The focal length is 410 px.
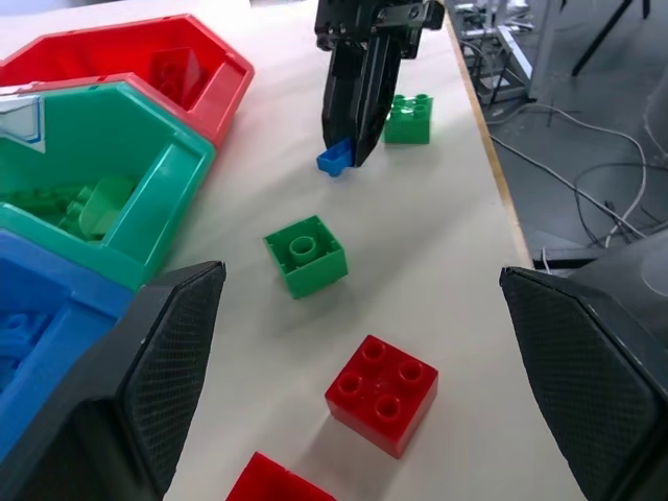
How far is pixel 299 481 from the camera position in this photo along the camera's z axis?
133 mm

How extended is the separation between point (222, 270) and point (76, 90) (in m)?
0.22

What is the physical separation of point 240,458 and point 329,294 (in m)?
0.09

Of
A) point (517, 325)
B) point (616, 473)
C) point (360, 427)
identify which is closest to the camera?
point (616, 473)

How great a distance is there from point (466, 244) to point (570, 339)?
6.05 inches

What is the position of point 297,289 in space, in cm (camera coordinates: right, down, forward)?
(-1.8, 1.9, 20.9)

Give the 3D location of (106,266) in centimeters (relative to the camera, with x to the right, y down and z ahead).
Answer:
(-10.0, 0.6, 18.1)

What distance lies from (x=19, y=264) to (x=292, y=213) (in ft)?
0.48

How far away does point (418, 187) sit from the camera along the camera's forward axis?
26.1 centimetres

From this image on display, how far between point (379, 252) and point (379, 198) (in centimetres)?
4.3

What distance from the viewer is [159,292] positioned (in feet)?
0.25

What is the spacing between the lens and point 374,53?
230 mm

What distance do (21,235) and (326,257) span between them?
0.13m

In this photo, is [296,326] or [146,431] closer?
[146,431]

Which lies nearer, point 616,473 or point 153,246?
point 616,473

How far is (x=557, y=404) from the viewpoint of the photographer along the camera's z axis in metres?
0.08

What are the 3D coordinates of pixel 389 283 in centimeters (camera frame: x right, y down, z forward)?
(2.9, 1.6, 21.6)

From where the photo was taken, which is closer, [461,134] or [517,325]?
[517,325]

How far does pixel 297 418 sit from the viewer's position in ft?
0.57

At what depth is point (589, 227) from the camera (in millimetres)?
1152

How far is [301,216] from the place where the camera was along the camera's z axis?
0.850ft

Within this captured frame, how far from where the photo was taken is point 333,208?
0.26 metres

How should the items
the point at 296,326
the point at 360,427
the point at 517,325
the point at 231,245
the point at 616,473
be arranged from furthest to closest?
the point at 231,245, the point at 296,326, the point at 360,427, the point at 517,325, the point at 616,473
